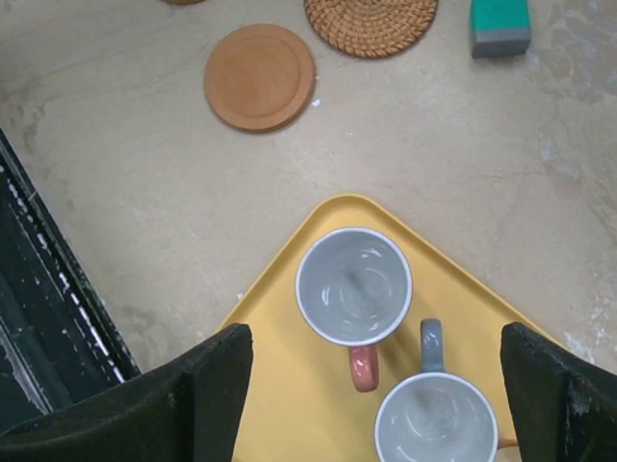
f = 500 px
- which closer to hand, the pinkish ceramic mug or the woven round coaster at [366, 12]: The pinkish ceramic mug
